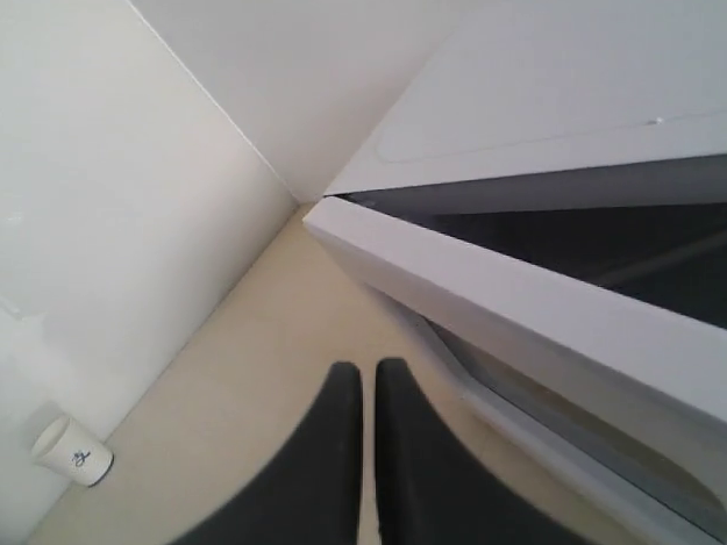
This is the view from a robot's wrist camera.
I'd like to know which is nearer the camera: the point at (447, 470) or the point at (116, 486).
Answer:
point at (447, 470)
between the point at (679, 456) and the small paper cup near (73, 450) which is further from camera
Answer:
small paper cup near (73, 450)
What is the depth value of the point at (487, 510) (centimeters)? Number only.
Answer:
6.7
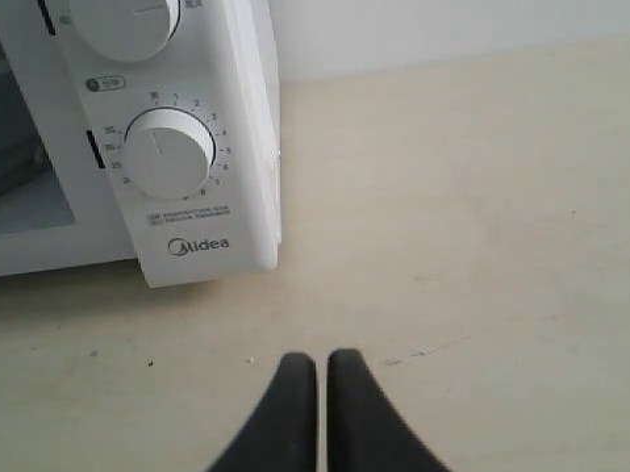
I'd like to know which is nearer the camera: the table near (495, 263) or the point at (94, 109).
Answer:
point at (94, 109)
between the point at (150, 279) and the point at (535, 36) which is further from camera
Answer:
point at (535, 36)
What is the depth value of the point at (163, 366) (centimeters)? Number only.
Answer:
37.2
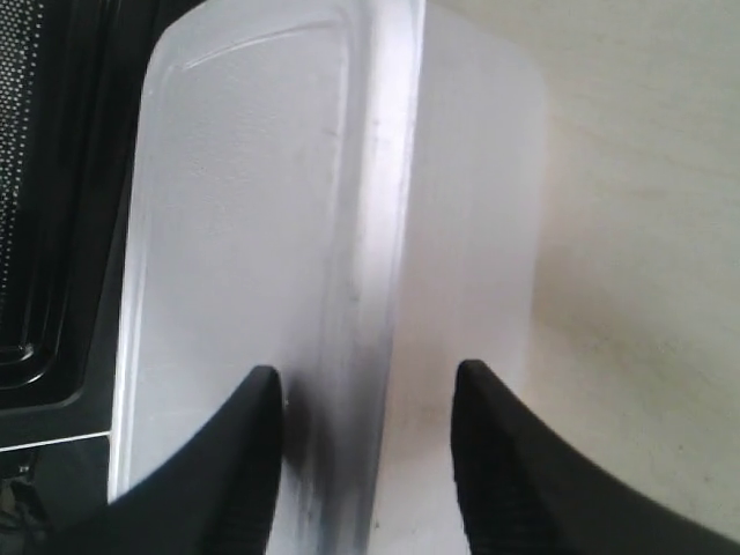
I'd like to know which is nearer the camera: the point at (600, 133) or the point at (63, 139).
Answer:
point at (600, 133)
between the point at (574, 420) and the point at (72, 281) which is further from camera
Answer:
point at (72, 281)
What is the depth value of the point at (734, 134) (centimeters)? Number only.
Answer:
11.7
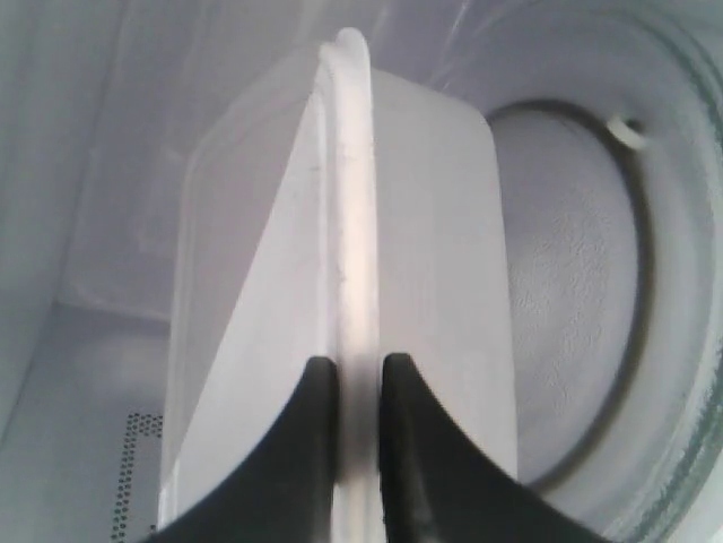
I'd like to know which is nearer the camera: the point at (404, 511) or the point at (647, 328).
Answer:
point at (404, 511)
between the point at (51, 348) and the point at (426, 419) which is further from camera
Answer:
point at (51, 348)
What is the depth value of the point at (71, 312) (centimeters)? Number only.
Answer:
37.1
